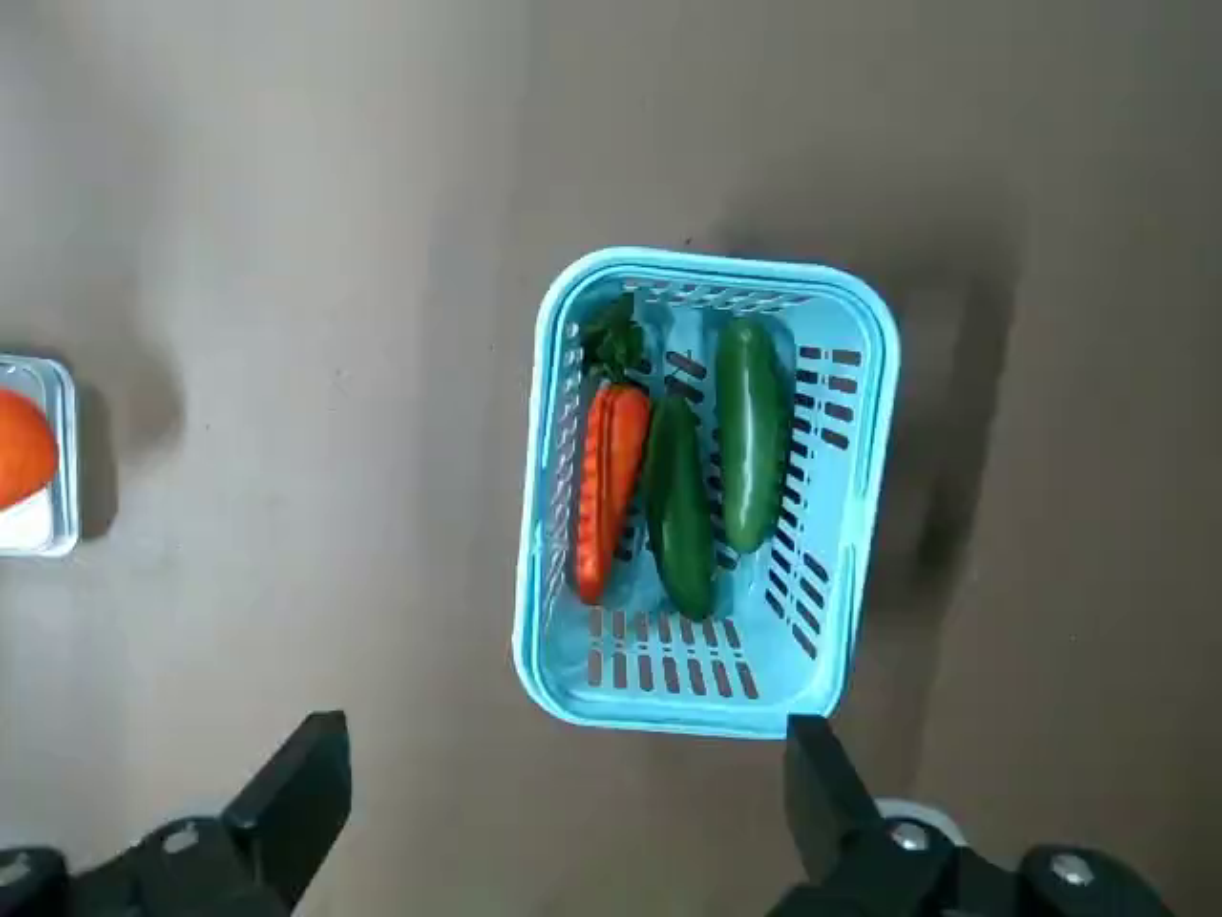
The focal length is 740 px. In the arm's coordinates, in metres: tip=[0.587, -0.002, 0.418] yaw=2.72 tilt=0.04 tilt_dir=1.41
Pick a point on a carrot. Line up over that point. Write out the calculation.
Carrot: pixel (617, 425)
Where the gripper would land: (597, 456)
Error right in the image: about 0.014 m
Error up in the image: about 0.023 m
Image right, in the arm's axes = (cos(yaw), sin(yaw)) = (cos(2.72), sin(2.72)) = (-0.912, 0.409)
Image up, in the arm's axes = (-sin(yaw), cos(yaw)) = (-0.409, -0.912)
Move = error right * image right + error up * image up = 0.014 * (-0.912, 0.409) + 0.023 * (-0.409, -0.912) = (-0.022, -0.015) m
Goal = tip + move = (0.587, -0.002) + (-0.022, -0.015) = (0.565, -0.017) m
Distance to move = sqrt((-0.022)^2 + (-0.015)^2) = 0.027 m
Lined up before the move (within 0.02 m)? 0.027 >= 0.02, so no
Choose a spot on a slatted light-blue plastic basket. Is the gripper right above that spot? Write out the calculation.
Slatted light-blue plastic basket: pixel (625, 663)
Where the gripper would land: (597, 456)
Error right in the image: about 0.017 m
Error up in the image: about -0.129 m
Image right, in the arm's axes = (cos(yaw), sin(yaw)) = (cos(2.72), sin(2.72)) = (-0.912, 0.409)
Image up, in the arm's axes = (-sin(yaw), cos(yaw)) = (-0.409, -0.912)
Move = error right * image right + error up * image up = 0.017 * (-0.912, 0.409) + (-0.129) * (-0.409, -0.912) = (0.037, 0.125) m
Goal = tip + move = (0.587, -0.002) + (0.037, 0.125) = (0.624, 0.123) m
Distance to move = sqrt(0.037^2 + 0.125^2) = 0.130 m
Lined up (within 0.02 m)? 0.130 >= 0.02, so no
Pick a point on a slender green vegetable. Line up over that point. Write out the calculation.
Slender green vegetable: pixel (753, 392)
Where the gripper would land: (597, 456)
Error right in the image: about 0.109 m
Error up in the image: about 0.045 m
Image right, in the arm's axes = (cos(yaw), sin(yaw)) = (cos(2.72), sin(2.72)) = (-0.912, 0.409)
Image up, in the arm's axes = (-sin(yaw), cos(yaw)) = (-0.409, -0.912)
Move = error right * image right + error up * image up = 0.109 * (-0.912, 0.409) + 0.045 * (-0.409, -0.912) = (-0.118, 0.004) m
Goal = tip + move = (0.587, -0.002) + (-0.118, 0.004) = (0.469, 0.002) m
Distance to move = sqrt((-0.118)^2 + 0.004^2) = 0.118 m
Lined up before the move (within 0.02 m)? 0.118 >= 0.02, so no
